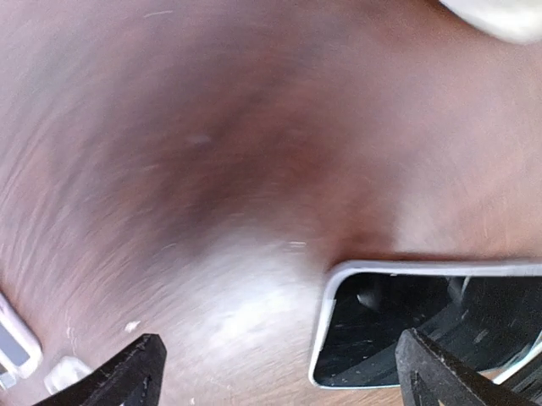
Depth to pixel (191, 396), please. Measure in centimetres. Tell me briefly. Answer: Close to 14.7 cm.
Depth to pixel (67, 180), please. Measure in centimetres. Tell me briefly. Answer: Close to 11.8 cm.
Depth to pixel (240, 287), please. Measure in centimetres. Tell me briefly. Answer: Close to 12.3 cm.
